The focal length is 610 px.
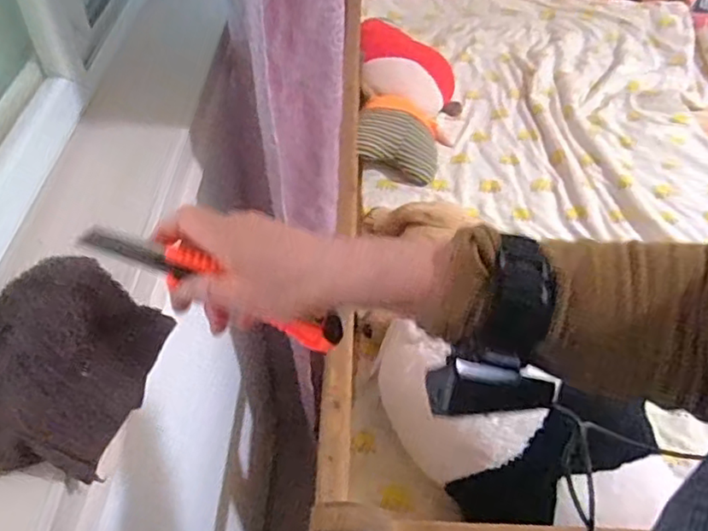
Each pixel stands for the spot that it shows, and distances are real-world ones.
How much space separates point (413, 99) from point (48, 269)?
3.950 feet

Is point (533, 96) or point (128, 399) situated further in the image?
point (533, 96)

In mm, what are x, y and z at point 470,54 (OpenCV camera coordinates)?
(316, -579, 1707)

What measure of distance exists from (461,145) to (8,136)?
1.11 meters

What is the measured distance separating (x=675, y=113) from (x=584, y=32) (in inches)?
15.32

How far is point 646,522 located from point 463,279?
0.54 meters

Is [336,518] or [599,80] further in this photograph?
[599,80]

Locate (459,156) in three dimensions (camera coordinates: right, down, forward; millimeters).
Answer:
(247, -255, 1459)

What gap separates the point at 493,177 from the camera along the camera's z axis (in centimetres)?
139.1

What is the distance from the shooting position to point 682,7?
180.7 cm

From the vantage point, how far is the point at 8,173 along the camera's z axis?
0.55 metres

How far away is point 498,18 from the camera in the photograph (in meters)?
1.85

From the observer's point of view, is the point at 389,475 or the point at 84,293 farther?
the point at 389,475

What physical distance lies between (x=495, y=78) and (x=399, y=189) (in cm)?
50.9

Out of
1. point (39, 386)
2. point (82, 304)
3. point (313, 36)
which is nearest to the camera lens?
point (39, 386)

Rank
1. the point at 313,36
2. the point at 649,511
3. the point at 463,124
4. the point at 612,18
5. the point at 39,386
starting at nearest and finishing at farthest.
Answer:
the point at 39,386
the point at 313,36
the point at 649,511
the point at 463,124
the point at 612,18

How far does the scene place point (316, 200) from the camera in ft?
2.43

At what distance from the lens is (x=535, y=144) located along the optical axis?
1446mm

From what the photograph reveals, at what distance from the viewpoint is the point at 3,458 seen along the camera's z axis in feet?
1.16

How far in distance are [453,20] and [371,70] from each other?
21.08 inches

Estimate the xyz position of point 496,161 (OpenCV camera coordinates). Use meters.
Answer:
(0.323, -0.236, 1.423)

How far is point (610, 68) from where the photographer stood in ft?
5.45

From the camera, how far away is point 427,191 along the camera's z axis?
4.393ft
